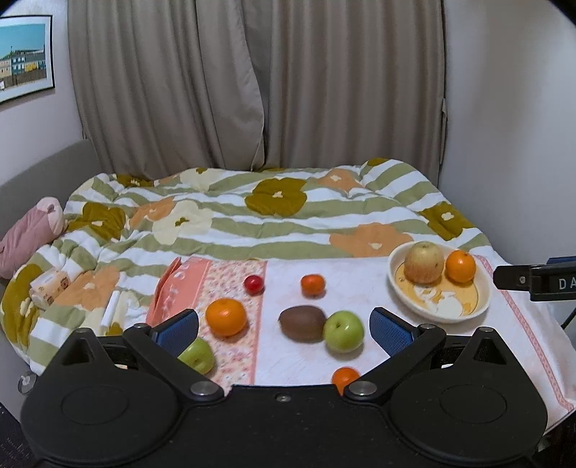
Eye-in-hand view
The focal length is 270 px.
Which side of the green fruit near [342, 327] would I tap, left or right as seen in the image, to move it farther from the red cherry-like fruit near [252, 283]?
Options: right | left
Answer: left
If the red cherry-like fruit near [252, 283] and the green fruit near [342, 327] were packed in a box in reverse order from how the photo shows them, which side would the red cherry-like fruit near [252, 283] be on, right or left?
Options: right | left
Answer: right
